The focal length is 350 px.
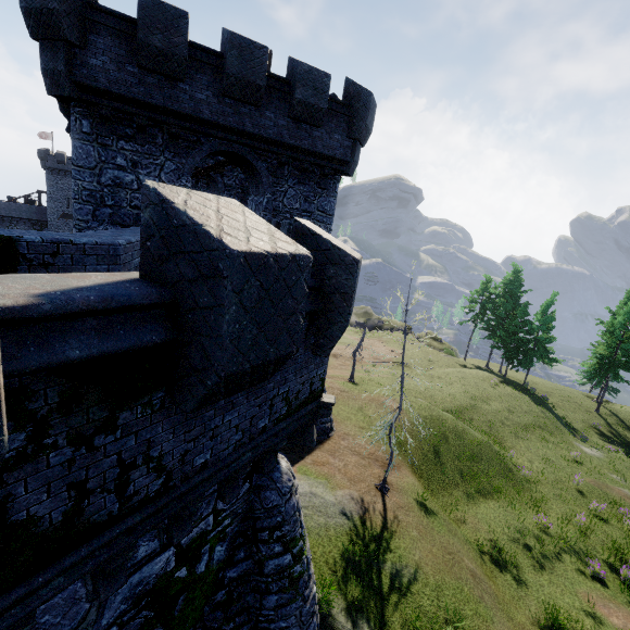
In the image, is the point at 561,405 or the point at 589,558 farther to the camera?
the point at 561,405

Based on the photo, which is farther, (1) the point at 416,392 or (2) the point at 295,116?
(1) the point at 416,392

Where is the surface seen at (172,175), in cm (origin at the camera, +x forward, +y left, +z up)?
(1266, 510, 499)

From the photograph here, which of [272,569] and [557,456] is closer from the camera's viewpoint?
[272,569]

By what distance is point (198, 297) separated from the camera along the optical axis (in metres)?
3.48

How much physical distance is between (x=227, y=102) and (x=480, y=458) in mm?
21215

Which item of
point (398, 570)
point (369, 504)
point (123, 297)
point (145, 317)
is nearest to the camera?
point (123, 297)

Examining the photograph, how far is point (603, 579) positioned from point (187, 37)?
24521 millimetres

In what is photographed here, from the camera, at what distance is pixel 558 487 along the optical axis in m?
19.4

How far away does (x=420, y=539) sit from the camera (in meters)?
12.3

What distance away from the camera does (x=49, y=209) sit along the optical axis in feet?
221

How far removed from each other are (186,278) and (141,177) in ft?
35.5

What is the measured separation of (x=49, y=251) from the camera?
610 cm

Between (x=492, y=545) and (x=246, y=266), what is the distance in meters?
16.7

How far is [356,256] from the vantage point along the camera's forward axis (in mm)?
6039

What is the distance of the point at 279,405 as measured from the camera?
5951 mm

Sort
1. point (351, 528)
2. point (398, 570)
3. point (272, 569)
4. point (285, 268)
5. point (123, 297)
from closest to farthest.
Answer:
point (123, 297) < point (285, 268) < point (272, 569) < point (398, 570) < point (351, 528)

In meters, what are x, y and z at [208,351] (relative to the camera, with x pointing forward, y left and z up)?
(3.50, 1.06, -0.36)

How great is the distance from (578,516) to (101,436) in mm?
21652

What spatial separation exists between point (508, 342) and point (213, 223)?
4078 cm

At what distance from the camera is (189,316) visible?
141 inches

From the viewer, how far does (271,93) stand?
12.9 m

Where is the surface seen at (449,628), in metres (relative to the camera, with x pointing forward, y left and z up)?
(9.54, -3.76, -8.79)
